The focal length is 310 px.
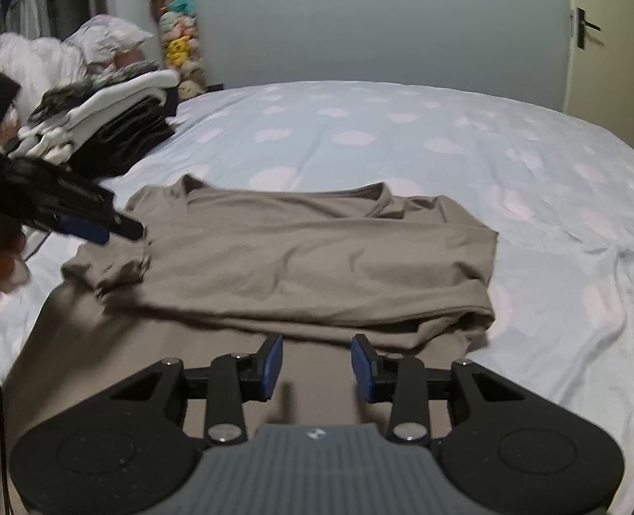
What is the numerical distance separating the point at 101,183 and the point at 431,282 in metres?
0.579

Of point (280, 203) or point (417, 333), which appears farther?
point (280, 203)

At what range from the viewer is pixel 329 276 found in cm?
24.5

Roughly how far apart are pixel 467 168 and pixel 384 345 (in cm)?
32.4

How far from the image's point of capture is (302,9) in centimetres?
149.0

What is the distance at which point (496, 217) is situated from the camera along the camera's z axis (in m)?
0.310

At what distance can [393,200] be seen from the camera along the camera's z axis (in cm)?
32.1

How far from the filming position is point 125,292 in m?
0.242

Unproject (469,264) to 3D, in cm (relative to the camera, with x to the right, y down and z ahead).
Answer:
(11.4, 0.4, 21.9)

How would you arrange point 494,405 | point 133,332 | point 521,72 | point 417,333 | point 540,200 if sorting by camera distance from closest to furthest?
point 494,405 → point 417,333 → point 133,332 → point 540,200 → point 521,72

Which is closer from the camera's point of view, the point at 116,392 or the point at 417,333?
the point at 116,392

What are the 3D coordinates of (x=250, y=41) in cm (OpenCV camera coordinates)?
(-43.3, -141.1, 168.8)

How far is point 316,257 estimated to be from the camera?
266 mm

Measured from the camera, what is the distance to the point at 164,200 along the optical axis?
37.9 cm

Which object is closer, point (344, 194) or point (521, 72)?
point (344, 194)

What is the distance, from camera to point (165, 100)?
24.60 inches

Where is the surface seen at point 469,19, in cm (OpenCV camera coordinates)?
(86.0, -136.4, 125.8)

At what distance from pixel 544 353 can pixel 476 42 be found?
189.4cm

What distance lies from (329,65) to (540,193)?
5.717 ft

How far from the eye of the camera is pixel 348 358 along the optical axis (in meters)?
0.200

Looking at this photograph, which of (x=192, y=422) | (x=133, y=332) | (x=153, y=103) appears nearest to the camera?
(x=192, y=422)

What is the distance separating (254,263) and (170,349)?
10.1cm

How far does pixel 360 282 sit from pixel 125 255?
23.5cm
